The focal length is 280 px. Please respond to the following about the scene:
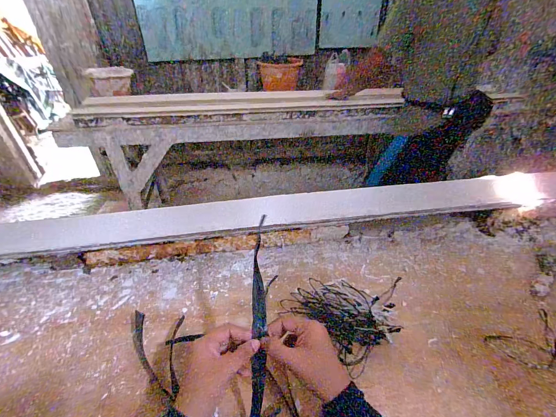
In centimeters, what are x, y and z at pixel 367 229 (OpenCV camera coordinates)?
(20.6, 5.0, 66.1)

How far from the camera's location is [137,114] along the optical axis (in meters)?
1.370

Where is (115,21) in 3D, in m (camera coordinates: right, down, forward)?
(-1.164, -1.334, 2.027)

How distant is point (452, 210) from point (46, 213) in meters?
2.767

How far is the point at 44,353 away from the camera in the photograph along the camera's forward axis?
0.421m

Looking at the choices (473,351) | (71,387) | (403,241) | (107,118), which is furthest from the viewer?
(107,118)

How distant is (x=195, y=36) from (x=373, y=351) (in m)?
2.500

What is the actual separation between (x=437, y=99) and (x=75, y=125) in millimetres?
1516

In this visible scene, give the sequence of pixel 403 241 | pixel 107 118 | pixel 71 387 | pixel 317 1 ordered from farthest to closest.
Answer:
1. pixel 317 1
2. pixel 107 118
3. pixel 403 241
4. pixel 71 387

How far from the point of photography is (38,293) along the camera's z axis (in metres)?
0.517

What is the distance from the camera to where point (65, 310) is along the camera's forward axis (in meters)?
0.484

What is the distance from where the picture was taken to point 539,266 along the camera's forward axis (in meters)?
0.588

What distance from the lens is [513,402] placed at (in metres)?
0.379

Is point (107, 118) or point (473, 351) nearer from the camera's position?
point (473, 351)

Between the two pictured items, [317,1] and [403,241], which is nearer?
[403,241]

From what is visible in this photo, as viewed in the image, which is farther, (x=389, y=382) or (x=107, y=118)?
(x=107, y=118)

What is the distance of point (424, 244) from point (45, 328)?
75.4 centimetres

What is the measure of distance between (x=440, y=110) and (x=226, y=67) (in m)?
1.857

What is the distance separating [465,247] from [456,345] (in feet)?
0.864

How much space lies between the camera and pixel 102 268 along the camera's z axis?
0.566 meters

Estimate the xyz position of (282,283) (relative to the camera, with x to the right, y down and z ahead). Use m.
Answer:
(0.008, 0.146, 0.540)

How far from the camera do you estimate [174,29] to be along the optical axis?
2175 mm

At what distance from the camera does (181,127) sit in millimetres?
1444
